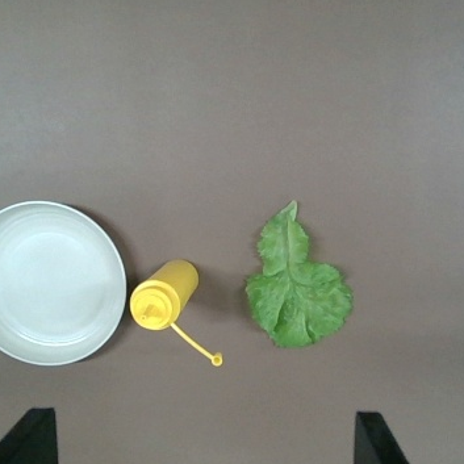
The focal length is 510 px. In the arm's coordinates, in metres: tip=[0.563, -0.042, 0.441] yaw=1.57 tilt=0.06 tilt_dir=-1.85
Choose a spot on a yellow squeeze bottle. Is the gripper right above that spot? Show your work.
Yellow squeeze bottle: at (159, 299)
Where the gripper would land: (254, 251)
Error right in the picture ≈ -0.081 m
Error up in the picture ≈ -0.024 m
Picture right, in the arm's axes = (cos(yaw), sin(yaw)) = (cos(1.57), sin(1.57)) = (0.001, 1.000)
Picture up, in the arm's axes = (-sin(yaw), cos(yaw)) = (-1.000, 0.001)
Move = error right * picture right + error up * picture up = -0.081 * (0.001, 1.000) + (-0.024) * (-1.000, 0.001) = (0.024, -0.081) m
Goal = tip + move = (0.563, -0.042) + (0.024, -0.081) = (0.587, -0.123) m
Distance to move = sqrt(0.024^2 + (-0.081)^2) = 0.084 m
Lined up (within 0.02 m)? 0.084 >= 0.02, so no
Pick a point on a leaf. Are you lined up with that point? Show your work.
Leaf: at (300, 296)
Where the gripper would land: (254, 251)
Error right in the picture ≈ 0.054 m
Error up in the picture ≈ -0.050 m
Picture right, in the arm's axes = (cos(yaw), sin(yaw)) = (cos(1.57), sin(1.57)) = (0.001, 1.000)
Picture up, in the arm's axes = (-sin(yaw), cos(yaw)) = (-1.000, 0.001)
Move = error right * picture right + error up * picture up = 0.054 * (0.001, 1.000) + (-0.050) * (-1.000, 0.001) = (0.050, 0.054) m
Goal = tip + move = (0.563, -0.042) + (0.050, 0.054) = (0.613, 0.012) m
Distance to move = sqrt(0.050^2 + 0.054^2) = 0.074 m
Lined up (within 0.02 m)? 0.074 >= 0.02, so no
